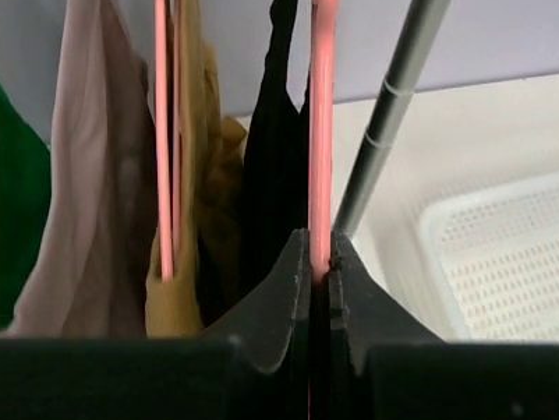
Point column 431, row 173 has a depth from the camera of 0.688 metres.
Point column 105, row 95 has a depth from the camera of 0.322 metres.
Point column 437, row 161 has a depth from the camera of 0.698 metres.
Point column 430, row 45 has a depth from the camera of 0.302 metres.
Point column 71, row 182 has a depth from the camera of 0.289 metres.
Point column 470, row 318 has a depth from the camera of 0.600 metres.
